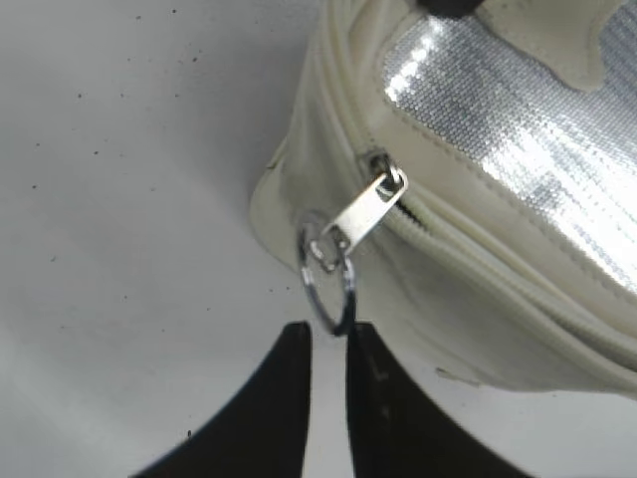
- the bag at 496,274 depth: 5 inches
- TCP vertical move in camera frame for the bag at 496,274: up
